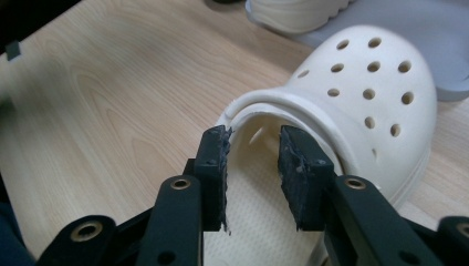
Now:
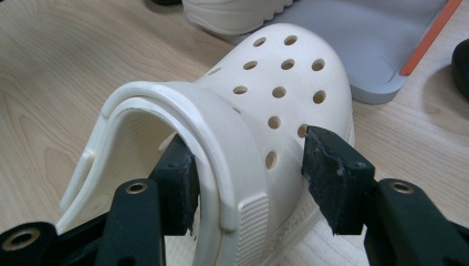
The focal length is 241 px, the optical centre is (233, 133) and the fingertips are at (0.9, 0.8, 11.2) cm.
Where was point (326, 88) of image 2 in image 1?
[414, 89]
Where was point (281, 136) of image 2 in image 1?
[378, 135]
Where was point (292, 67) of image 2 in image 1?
[379, 69]
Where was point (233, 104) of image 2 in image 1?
[336, 107]
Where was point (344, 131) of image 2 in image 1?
[428, 129]
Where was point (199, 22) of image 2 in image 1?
[266, 22]
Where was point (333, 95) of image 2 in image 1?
[421, 97]
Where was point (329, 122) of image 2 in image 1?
[417, 122]
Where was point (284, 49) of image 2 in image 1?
[369, 51]
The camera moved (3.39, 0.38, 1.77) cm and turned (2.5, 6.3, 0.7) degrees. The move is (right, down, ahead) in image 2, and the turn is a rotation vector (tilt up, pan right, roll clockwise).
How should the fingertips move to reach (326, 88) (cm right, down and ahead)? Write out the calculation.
Match in image 1: (414, 89)
Lens distortion: small
With the camera's turn undone = (414, 89) rotated by (-2.5, -6.3, -0.7) degrees = (374, 101)
Shift in x = 374 − 326 = 48 px
Pixels from centre = 374 − 233 = 141 px
Depth = (focal length × move right − pixels from centre × move ahead) / shift = (241 × 3.39 − 141 × 1.77) / 48 = (816.99 − 249.57) / 48 = 567.42 / 48 = 11.8 cm
Right of the camera = (x − centre x) × depth / focal length = (326 − 233) × 11.8 / 241 = 4.6 cm
Down from the camera = (y − centre y) × depth / focal length = (88 − 133) × 11.8 / 241 = -2.2 cm
Offset = (right, down, depth) − fingertips = (4.6, -2.2, 11.8) − (0.9, 0.8, 11.2) = (3.7, -3.0, 0.6) cm
Would closing now pinch that exact spot? no
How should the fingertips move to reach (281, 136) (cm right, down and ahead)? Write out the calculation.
Match in image 1: (378, 135)
Lens distortion: small
With the camera's turn undone = (378, 135) rotated by (-2.5, -6.3, -0.7) degrees = (344, 144)
Shift in x = 344 − 281 = 63 px
Pixels from centre = 344 − 233 = 111 px
Depth = (focal length × move right − pixels from centre × move ahead) / shift = (241 × 3.39 − 111 × 1.77) / 63 = (816.99 − 196.47) / 63 = 620.52 / 63 = 9.8 cm
Right of the camera = (x − centre x) × depth / focal length = (281 − 233) × 9.8 / 241 = 2.0 cm
Down from the camera = (y − centre y) × depth / focal length = (136 − 133) × 9.8 / 241 = 0.1 cm
Offset = (right, down, depth) − fingertips = (2.0, 0.1, 9.8) − (0.9, 0.8, 11.2) = (1.1, -0.7, -1.4) cm
Would closing now pinch that exact spot? maybe
